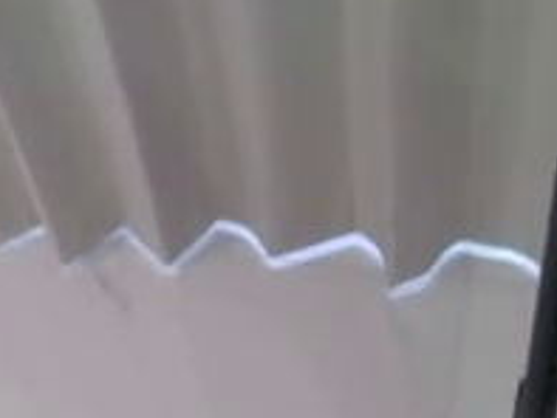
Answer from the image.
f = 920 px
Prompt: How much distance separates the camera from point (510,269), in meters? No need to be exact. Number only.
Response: 1.4

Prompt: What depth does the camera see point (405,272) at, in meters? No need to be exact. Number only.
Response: 1.4

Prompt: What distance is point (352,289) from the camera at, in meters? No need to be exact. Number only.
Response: 1.4

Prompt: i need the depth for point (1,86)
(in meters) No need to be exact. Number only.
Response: 1.3

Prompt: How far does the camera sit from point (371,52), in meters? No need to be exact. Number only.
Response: 1.2

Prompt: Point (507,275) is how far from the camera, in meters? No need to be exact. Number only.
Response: 1.4

